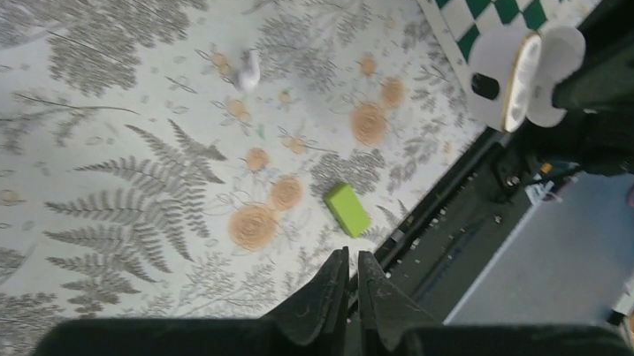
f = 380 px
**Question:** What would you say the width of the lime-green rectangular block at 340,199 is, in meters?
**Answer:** 0.028 m

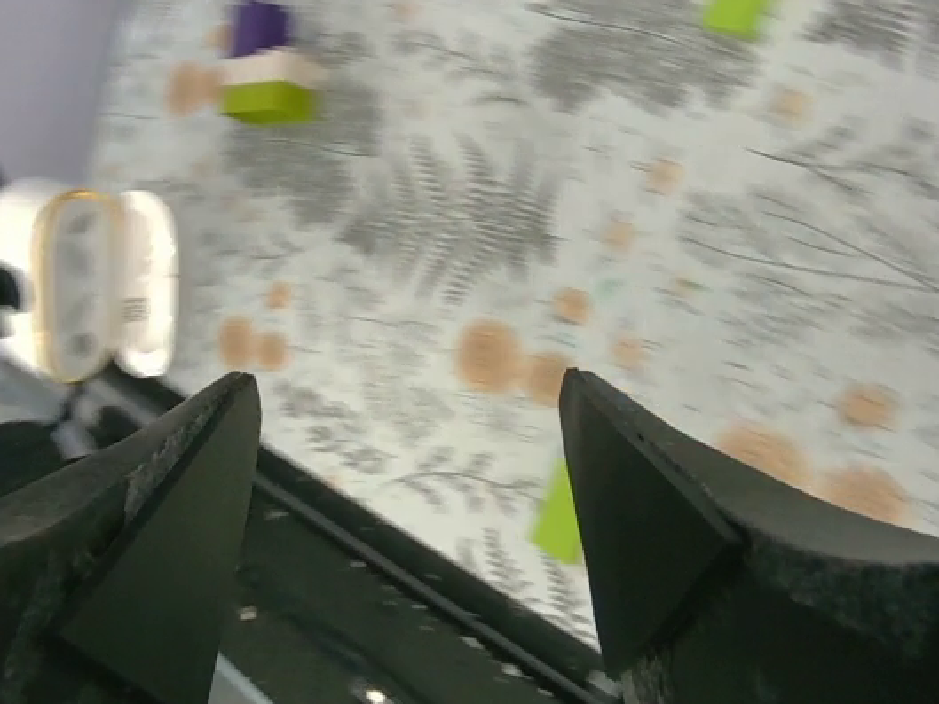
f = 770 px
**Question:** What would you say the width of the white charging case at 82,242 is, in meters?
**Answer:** 0.039 m

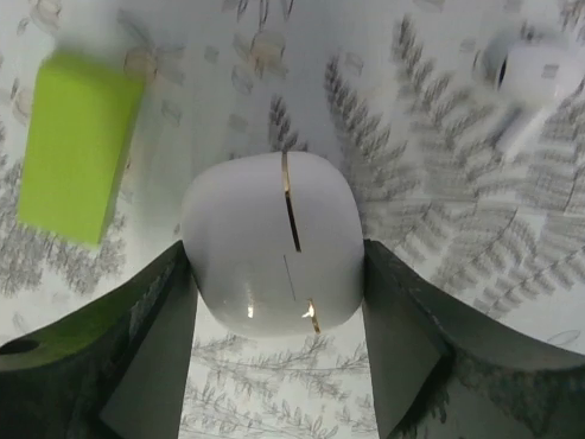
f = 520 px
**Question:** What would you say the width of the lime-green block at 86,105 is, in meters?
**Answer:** 0.025 m

